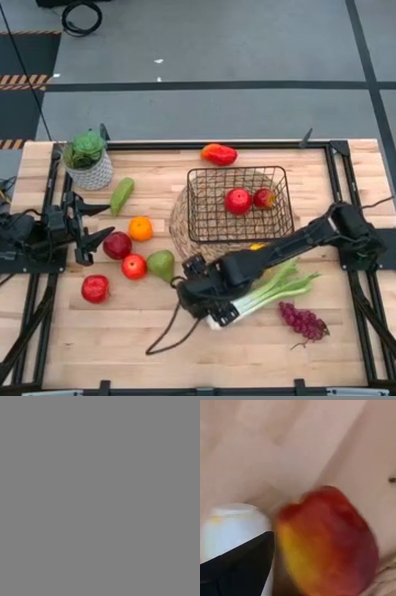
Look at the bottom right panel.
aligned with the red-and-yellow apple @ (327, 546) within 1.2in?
Yes
